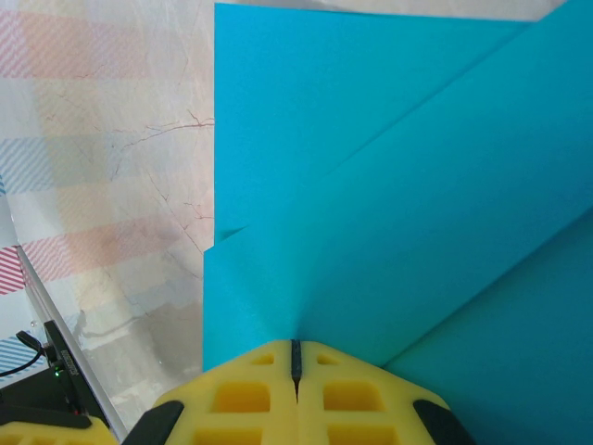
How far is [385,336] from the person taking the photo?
72 millimetres

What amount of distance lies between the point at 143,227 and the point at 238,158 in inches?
3.27

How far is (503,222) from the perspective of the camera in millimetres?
52

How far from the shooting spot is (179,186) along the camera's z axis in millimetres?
124

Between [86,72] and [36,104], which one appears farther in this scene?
[36,104]

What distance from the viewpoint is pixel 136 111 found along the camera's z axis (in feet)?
0.442

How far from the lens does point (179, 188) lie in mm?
124

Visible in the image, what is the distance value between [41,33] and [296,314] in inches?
8.68

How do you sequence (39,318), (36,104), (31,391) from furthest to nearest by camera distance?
1. (39,318)
2. (31,391)
3. (36,104)

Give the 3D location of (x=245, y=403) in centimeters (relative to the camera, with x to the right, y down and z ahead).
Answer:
(-0.9, 3.5, 7.1)

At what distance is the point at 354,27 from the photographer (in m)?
0.062

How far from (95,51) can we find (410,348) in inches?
6.39

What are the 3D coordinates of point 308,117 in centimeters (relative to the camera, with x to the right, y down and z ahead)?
(0.3, -2.2, 7.4)

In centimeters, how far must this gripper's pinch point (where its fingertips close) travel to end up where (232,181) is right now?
5.0

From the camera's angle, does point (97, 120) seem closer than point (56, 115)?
Yes

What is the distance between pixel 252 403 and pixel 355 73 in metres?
0.065

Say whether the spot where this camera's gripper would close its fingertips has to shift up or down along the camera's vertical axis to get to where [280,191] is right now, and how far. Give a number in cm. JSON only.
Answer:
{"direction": "up", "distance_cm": 4.3}

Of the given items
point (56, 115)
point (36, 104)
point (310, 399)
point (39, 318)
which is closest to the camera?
point (310, 399)

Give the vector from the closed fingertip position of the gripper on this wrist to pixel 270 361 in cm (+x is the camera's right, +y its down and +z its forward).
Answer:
(-0.6, -0.5, -1.3)

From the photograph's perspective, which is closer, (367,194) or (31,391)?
(367,194)

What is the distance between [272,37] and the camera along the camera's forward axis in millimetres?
76

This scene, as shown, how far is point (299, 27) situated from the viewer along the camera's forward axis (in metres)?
0.071

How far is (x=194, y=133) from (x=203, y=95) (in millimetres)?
12

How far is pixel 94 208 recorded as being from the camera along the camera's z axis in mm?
205

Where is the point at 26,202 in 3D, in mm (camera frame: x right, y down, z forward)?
(-288, -23, 391)

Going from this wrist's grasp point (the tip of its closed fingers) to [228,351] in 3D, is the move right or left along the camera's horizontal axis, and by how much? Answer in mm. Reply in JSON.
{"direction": "left", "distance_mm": 22}
